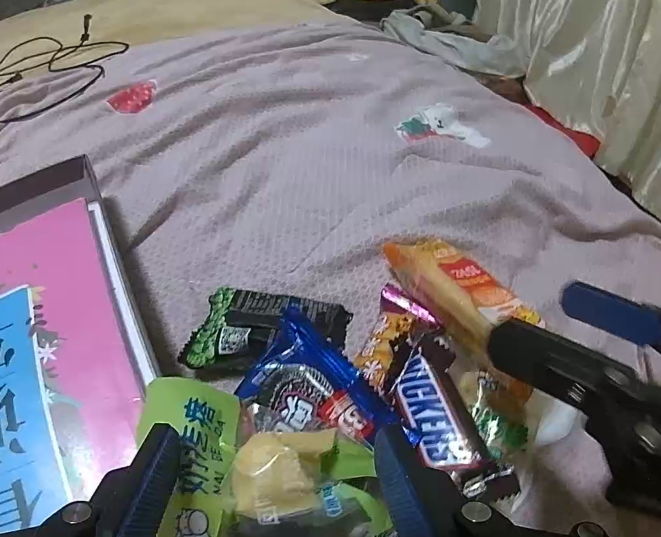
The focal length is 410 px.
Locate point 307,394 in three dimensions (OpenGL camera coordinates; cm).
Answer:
(-0.8, -4.5, -14.0)

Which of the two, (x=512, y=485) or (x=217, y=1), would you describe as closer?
(x=512, y=485)

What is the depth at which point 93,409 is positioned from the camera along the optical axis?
0.151m

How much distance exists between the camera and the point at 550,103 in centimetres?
122.5

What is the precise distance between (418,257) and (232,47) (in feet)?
1.418

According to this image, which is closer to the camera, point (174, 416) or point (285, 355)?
point (174, 416)

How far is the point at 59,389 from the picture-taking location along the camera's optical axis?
0.153 meters

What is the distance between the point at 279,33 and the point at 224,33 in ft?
0.270

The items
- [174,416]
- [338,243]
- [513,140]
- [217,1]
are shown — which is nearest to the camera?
[174,416]

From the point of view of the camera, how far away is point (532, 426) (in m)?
0.153

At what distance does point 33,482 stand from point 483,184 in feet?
1.050

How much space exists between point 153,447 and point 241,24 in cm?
72.9

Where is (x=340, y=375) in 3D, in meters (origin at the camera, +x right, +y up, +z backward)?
(0.004, -0.039, -0.145)

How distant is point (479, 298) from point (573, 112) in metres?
1.460

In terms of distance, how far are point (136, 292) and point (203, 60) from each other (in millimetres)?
352

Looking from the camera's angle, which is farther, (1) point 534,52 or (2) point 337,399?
(1) point 534,52

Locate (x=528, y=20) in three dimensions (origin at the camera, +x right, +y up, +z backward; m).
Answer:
(0.817, 1.021, -1.270)

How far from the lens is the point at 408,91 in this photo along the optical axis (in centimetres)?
40.3

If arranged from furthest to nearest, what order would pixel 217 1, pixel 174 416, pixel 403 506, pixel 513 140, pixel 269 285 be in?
pixel 217 1 > pixel 513 140 > pixel 269 285 > pixel 174 416 > pixel 403 506

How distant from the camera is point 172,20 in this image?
651mm

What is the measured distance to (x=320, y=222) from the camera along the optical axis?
0.244 m

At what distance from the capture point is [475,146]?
1.082 feet

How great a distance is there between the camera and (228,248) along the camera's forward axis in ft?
0.747
